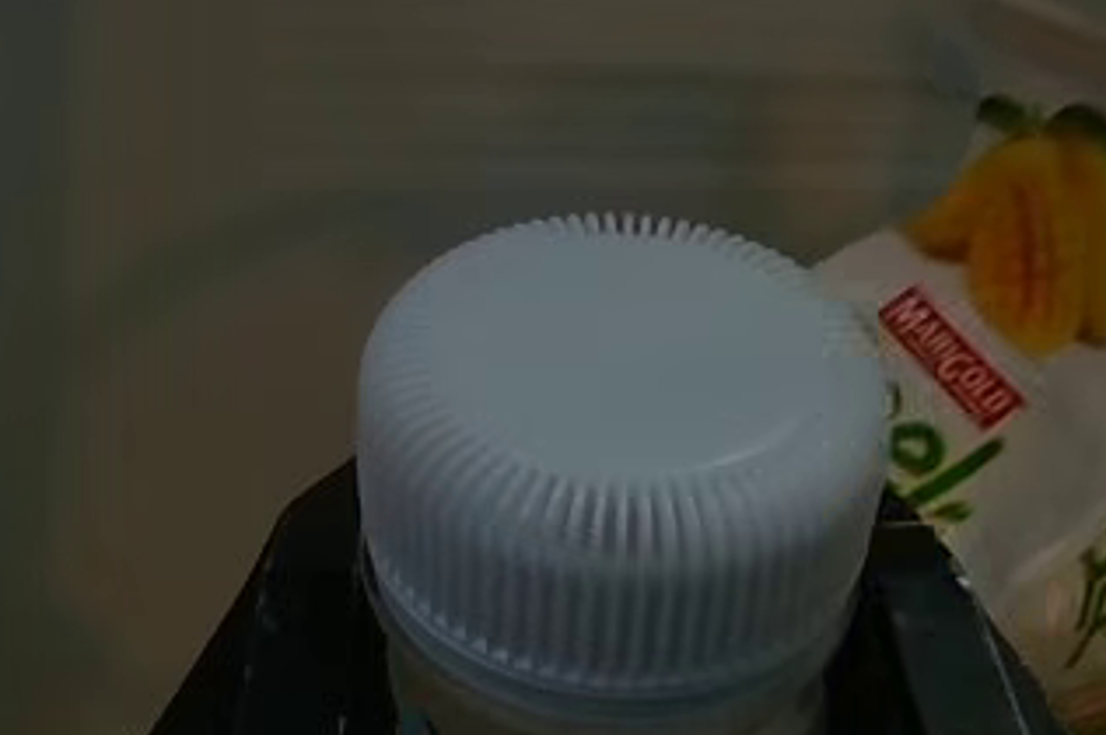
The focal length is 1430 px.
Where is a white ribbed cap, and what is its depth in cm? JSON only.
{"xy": [621, 411], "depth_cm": 7.1}
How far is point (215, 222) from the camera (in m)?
0.254
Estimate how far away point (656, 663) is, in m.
0.069
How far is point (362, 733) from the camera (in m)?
0.073
